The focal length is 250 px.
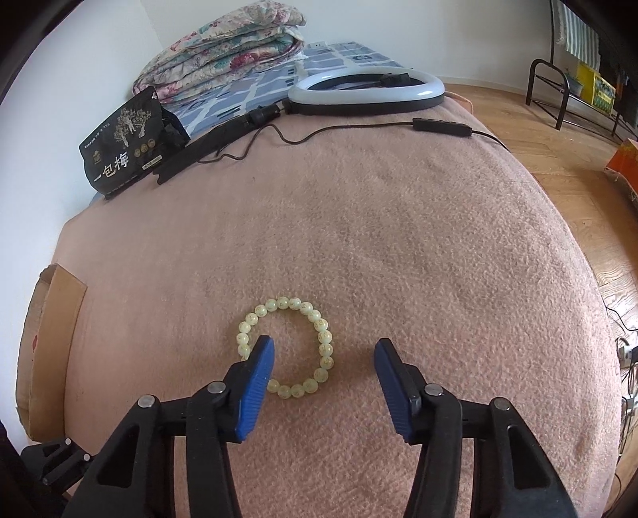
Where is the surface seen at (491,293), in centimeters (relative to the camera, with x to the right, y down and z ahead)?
(10.5, 1.0, 12.4)

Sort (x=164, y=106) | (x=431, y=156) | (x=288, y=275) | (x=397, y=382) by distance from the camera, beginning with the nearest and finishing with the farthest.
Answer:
(x=397, y=382) → (x=288, y=275) → (x=431, y=156) → (x=164, y=106)

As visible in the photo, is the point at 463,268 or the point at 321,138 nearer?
the point at 463,268

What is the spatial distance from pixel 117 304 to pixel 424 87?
18.19 inches

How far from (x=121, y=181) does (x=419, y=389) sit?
548 millimetres

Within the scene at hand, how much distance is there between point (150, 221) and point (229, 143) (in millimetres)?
157

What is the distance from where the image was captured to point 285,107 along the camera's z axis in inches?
11.96

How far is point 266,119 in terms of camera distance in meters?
0.301

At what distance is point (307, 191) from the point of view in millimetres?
202

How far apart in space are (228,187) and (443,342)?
0.794 feet

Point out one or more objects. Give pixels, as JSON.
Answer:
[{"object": "metal rack", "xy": [558, 92]}, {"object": "cardboard box", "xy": [44, 343]}, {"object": "black snack bag", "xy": [124, 148]}, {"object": "folded quilt", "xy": [227, 48]}, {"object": "pale green bead bracelet", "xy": [285, 347]}, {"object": "ring light", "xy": [367, 88]}]

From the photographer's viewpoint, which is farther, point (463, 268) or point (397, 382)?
point (463, 268)

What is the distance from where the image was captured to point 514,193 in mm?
155

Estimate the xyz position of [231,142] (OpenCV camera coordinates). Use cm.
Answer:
(-13.0, -19.6, 30.1)

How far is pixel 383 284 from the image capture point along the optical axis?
5.67 inches

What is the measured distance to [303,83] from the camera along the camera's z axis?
329 mm

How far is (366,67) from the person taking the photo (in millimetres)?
354

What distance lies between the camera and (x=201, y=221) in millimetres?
219
